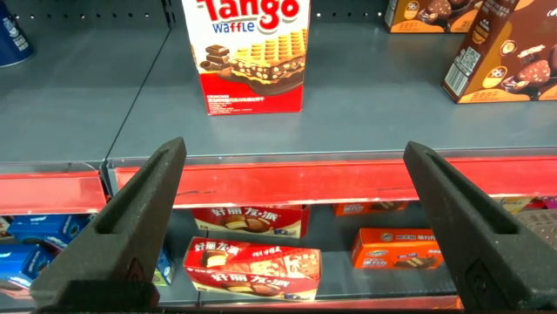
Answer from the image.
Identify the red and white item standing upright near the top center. It is a box of Tango Waffle snacks.
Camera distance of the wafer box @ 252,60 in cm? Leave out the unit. 23.4
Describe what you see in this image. Packaged snacks sit on the grey, red-edged shelves of what looks like a store display. A red and white box stands on the upper shelf with brown boxes to its right, while red, orange and blue packages lie on the shelf below. Two dark gripper fingers reach in from the bottom left and right.
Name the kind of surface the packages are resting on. Grey shelves with red edges
